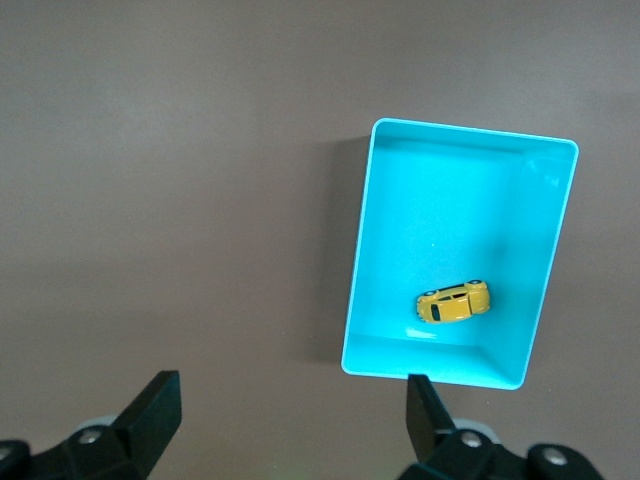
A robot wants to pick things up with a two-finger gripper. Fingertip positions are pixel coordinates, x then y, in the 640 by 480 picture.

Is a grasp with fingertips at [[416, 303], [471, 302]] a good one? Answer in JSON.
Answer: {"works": false, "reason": "finger_hits_object"}

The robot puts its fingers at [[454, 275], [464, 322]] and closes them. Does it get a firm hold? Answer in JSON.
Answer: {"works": true}

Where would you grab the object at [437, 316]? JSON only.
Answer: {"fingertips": [[442, 327], [451, 273]]}

